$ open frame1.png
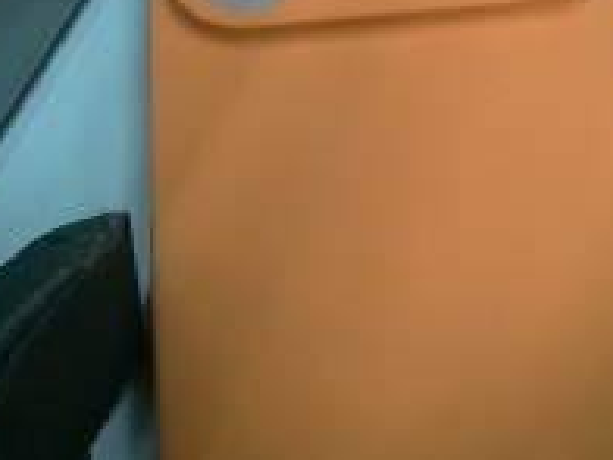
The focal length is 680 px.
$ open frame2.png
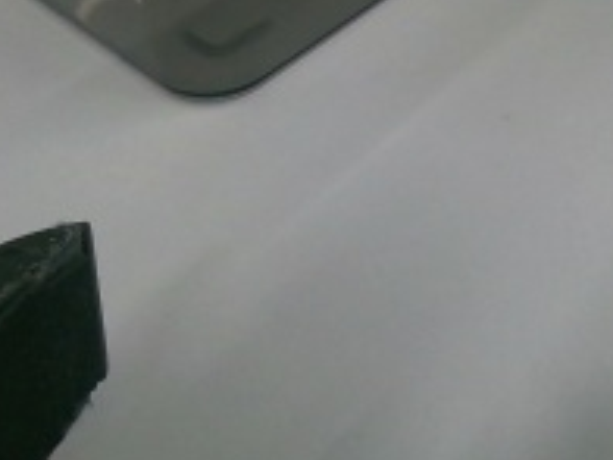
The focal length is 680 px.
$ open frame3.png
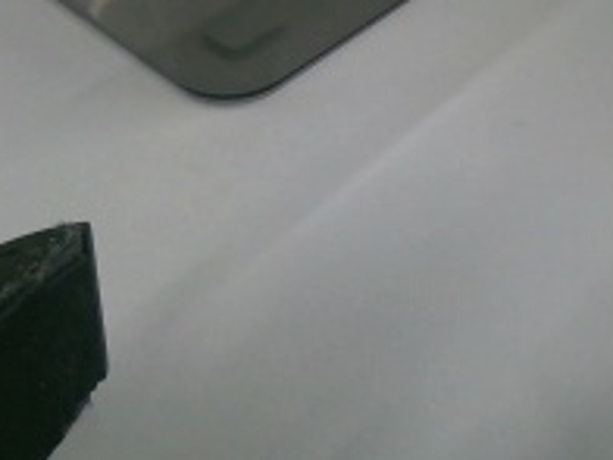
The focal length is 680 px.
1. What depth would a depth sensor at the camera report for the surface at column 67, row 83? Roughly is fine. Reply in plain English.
The camera is separated from the surface at column 67, row 83 by 216 millimeters.
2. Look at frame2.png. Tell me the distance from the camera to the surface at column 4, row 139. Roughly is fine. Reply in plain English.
The surface at column 4, row 139 is at a depth of 200 millimeters.
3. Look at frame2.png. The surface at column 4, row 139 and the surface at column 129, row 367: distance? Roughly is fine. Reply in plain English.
The Euclidean distance from the surface at column 4, row 139 to the surface at column 129, row 367 measures 86 millimeters.
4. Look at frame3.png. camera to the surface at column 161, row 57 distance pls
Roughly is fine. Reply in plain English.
The camera sees the surface at column 161, row 57 at a depth of 213 millimeters.
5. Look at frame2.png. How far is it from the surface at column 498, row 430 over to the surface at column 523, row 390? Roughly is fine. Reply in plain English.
The distance from the surface at column 498, row 430 to the surface at column 523, row 390 is 11 millimeters.
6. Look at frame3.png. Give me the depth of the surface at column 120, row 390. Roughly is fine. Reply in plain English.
The surface at column 120, row 390 has a depth from the camera of 154 millimeters.
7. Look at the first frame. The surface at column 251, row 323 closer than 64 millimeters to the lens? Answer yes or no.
no
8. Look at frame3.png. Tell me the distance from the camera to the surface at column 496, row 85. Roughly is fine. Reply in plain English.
The surface at column 496, row 85 appears at a camera distance of 202 millimeters.
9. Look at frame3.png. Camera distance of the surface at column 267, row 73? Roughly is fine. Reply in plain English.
Measured from the camera, the surface at column 267, row 73 is 209 millimeters away.
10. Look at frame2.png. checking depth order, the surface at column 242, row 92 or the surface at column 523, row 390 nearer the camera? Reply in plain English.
Weighing the surface at column 242, row 92 against the surface at column 523, row 390 for camera distance, the nearer is the surface at column 523, row 390.
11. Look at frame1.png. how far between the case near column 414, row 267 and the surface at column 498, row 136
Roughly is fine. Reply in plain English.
Going straight from the case near column 414, row 267 to the surface at column 498, row 136 covers 21 millimeters.
